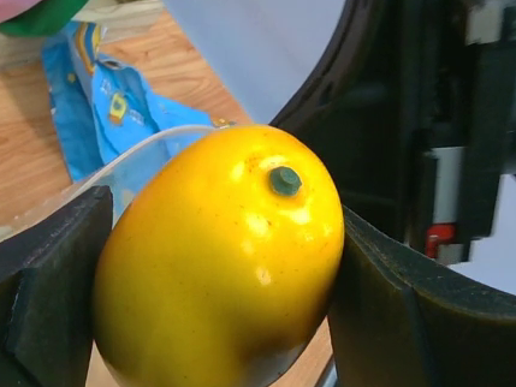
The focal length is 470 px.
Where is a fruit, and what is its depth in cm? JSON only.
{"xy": [217, 269], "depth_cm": 9.5}
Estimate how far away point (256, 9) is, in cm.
70.2
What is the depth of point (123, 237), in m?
0.11
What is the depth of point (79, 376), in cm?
11.3
